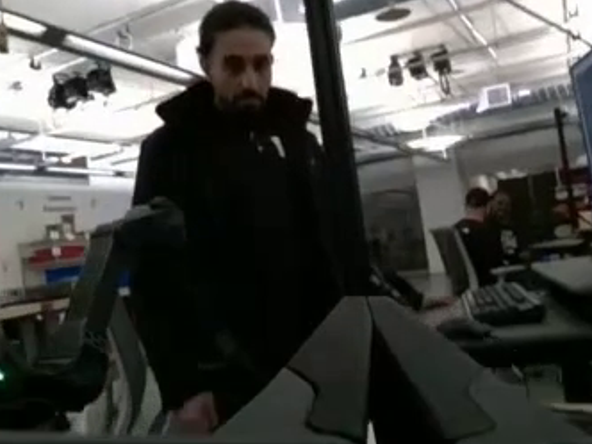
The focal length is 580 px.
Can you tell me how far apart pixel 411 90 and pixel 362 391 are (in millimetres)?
5320

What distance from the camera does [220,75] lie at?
1384 mm

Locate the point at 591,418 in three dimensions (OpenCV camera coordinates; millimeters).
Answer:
(387, 257, 748)

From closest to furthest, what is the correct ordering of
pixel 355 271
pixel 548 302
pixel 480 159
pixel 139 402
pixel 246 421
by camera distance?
1. pixel 246 421
2. pixel 355 271
3. pixel 548 302
4. pixel 139 402
5. pixel 480 159

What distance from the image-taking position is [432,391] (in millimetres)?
68

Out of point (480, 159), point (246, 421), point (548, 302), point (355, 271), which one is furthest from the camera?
point (480, 159)

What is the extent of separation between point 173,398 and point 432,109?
4338 millimetres

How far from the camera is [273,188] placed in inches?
55.45

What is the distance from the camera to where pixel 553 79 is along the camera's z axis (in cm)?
507.3

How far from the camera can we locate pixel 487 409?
0.064 m

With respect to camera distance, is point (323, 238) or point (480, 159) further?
point (480, 159)

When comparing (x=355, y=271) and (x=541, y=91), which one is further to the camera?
(x=541, y=91)

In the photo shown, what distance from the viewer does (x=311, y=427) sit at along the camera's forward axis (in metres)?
0.061

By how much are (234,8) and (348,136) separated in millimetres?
710

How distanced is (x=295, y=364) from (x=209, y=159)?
133.1 centimetres

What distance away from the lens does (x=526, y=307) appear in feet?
3.935

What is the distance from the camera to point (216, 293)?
132.2cm

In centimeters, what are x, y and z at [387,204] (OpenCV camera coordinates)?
(80.1, -15.5, 506.3)

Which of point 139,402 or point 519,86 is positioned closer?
point 139,402

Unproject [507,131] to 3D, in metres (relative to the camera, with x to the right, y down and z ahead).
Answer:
(1.870, -0.805, 5.096)

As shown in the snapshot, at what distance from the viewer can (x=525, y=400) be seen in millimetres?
66

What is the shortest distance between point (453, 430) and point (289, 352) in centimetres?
132.5

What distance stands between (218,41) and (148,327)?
682 mm
